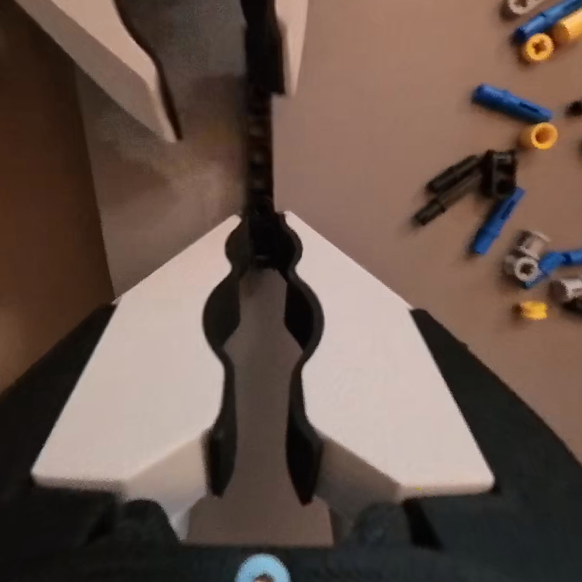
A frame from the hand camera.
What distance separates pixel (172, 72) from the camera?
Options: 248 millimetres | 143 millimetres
143 millimetres
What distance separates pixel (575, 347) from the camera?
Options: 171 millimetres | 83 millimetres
171 millimetres
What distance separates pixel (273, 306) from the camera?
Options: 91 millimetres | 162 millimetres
162 millimetres
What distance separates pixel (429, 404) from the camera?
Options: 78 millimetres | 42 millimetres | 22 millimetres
78 millimetres
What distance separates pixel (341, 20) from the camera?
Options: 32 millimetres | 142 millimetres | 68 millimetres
142 millimetres
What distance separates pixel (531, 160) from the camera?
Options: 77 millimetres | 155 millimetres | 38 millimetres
155 millimetres
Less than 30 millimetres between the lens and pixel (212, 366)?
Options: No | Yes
No
